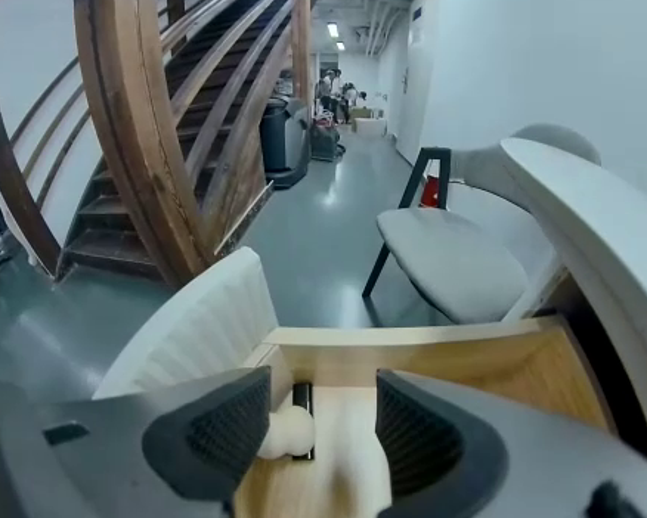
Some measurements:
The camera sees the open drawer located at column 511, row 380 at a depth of 192 millimeters.
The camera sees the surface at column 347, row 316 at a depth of 932 millimeters.
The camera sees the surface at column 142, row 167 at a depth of 447 millimeters.
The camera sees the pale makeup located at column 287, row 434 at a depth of 144 millimeters.
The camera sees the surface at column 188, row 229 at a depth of 651 millimeters.
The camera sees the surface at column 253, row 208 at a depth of 1467 millimeters.
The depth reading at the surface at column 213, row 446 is 64 millimeters.
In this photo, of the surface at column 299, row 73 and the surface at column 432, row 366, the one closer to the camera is the surface at column 432, row 366.
